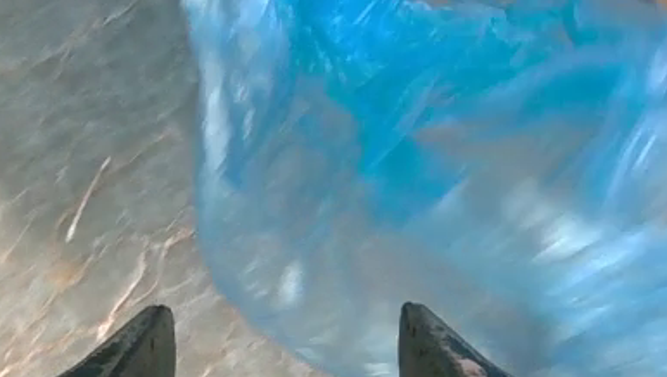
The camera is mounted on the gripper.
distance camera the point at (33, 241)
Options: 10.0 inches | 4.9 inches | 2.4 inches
10.0 inches
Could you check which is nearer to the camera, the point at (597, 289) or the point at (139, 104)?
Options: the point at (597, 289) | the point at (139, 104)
the point at (597, 289)
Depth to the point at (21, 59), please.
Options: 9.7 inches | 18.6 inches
9.7 inches
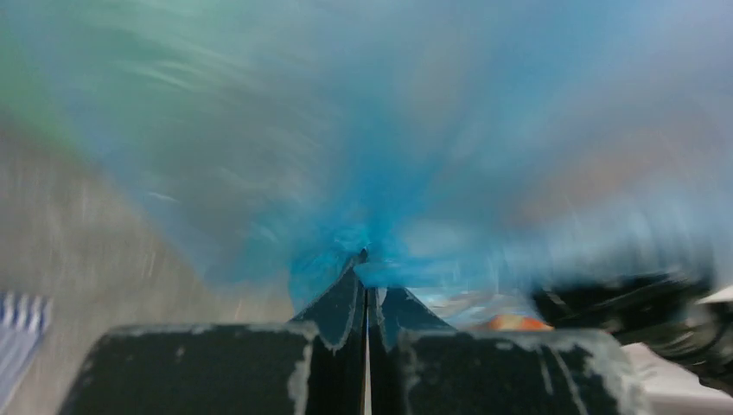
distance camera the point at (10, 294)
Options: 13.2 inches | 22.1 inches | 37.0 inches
13.2 inches
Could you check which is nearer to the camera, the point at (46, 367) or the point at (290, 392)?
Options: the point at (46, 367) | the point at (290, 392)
the point at (290, 392)
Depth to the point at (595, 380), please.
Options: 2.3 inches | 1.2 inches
1.2 inches
